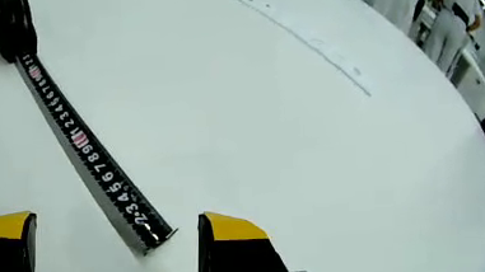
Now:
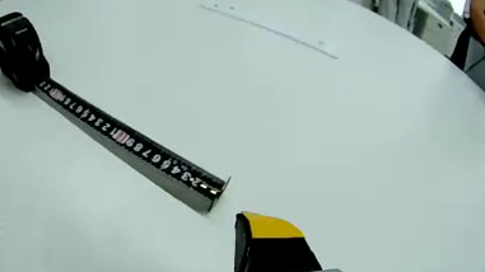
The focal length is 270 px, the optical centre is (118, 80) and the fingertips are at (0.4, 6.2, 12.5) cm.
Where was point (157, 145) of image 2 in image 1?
[112, 161]
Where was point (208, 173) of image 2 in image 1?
[156, 213]
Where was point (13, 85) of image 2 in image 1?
out of view
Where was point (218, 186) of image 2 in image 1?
[162, 231]
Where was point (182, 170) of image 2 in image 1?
[130, 200]
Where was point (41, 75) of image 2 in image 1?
[26, 47]
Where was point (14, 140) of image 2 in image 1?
out of view
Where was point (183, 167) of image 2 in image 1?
[133, 196]
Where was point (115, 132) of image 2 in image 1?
[75, 132]
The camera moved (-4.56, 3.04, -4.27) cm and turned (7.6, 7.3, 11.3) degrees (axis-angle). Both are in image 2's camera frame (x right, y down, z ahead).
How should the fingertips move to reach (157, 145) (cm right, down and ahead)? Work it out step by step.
Same point in image 1: (112, 161)
Lens distortion: small
Corrected for the turn = (112, 161) rotated by (-7.6, -7.3, -11.3) degrees = (97, 206)
Parallax in y = 206 - 145 = 61 px
Pixels from centre = 206 - 80 = 126 px
Depth = (focal length * move down - pixels from centre * move ahead) / parallax = (270 * 3.04 - 126 * (-4.27)) / 61 = (820.8 - (-538.02)) / 61 = 1358.82 / 61 = 22.3 cm
Right of the camera = (x - centre x) * depth / focal length = (157 - 118) * 22.3 / 270 = 3.2 cm
Down from the camera = (y - centre y) * depth / focal length = (145 - 80) * 22.3 / 270 = 5.4 cm
From the fingertips = (right, down, depth) - fingertips = (3.2, 5.4, 22.3) - (0.4, 6.2, 12.5) = (2.8, -0.8, 9.8) cm
Between the fingers? no
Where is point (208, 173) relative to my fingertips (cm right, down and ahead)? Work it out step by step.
Same point in image 1: (156, 213)
Lens distortion: significant, but it mostly cancels in the depth
Corrected for the turn = (156, 213) rotated by (-7.6, -7.3, -11.3) degrees = (153, 250)
Parallax in y = 250 - 173 = 77 px
Pixels from centre = 250 - 80 = 170 px
Depth = (focal length * move down - pixels from centre * move ahead) / parallax = (270 * 3.04 - 170 * (-4.27)) / 77 = (820.8 - (-725.9)) / 77 = 1546.7 / 77 = 20.1 cm
Right of the camera: about 7.2 cm
Down from the camera: about 7.5 cm
From the fingertips = (right, down, depth) - fingertips = (7.2, 7.5, 20.1) - (0.4, 6.2, 12.5) = (6.8, 1.3, 7.6) cm
Between the fingers? no
